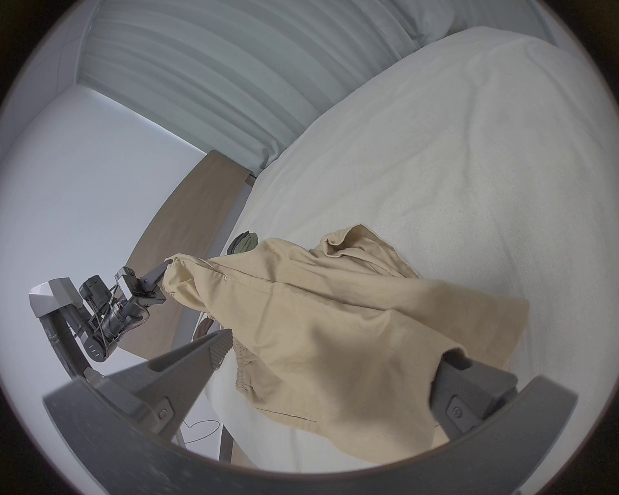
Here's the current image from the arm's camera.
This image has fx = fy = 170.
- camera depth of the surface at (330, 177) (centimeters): 37.5
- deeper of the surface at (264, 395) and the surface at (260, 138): surface at (260, 138)
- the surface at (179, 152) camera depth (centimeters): 101.8
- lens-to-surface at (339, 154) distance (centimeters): 39.7
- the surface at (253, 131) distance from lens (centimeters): 104.7
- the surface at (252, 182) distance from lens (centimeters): 135.8
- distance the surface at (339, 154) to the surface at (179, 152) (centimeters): 138.2
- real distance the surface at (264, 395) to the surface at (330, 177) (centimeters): 44.3
